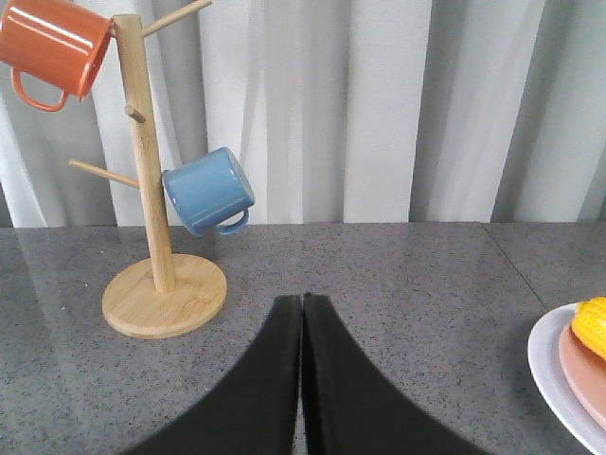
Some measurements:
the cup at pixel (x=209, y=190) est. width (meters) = 0.074
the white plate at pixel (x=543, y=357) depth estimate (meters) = 0.413
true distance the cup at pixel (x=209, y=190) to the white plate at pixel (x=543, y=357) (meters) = 0.337
